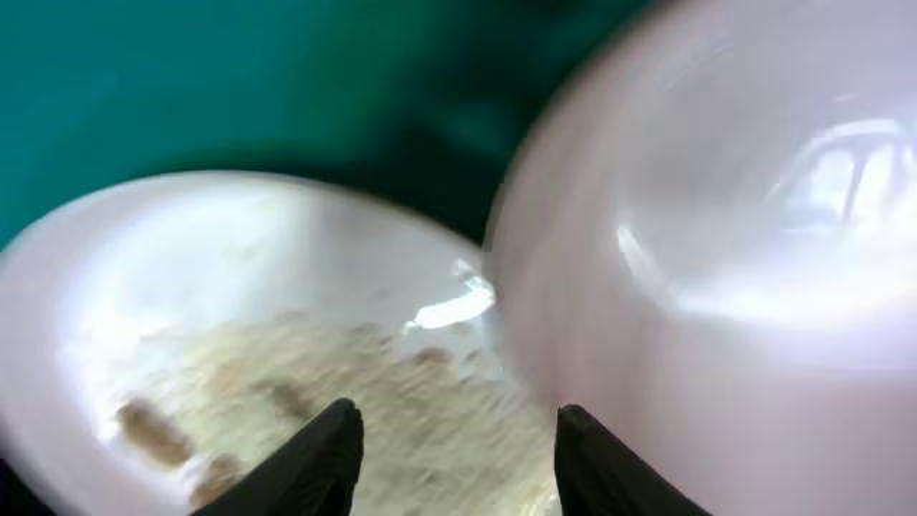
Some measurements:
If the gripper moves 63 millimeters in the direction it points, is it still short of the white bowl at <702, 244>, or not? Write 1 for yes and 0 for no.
0
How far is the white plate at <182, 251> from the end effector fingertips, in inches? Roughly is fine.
Approximately 3 inches.
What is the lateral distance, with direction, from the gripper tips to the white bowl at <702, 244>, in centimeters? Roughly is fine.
I'd say 6 centimeters right.
